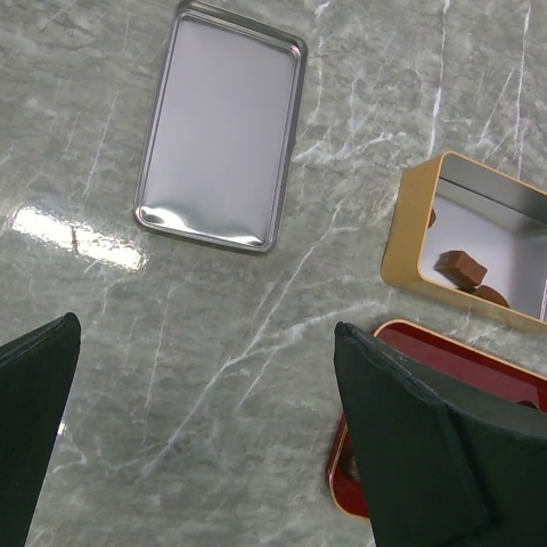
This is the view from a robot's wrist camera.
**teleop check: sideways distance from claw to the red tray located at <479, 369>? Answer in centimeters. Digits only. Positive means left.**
-24.9

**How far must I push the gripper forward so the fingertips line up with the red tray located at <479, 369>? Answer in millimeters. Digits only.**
122

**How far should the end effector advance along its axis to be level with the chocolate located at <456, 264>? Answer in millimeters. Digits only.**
187

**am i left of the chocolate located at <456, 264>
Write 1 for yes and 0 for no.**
1

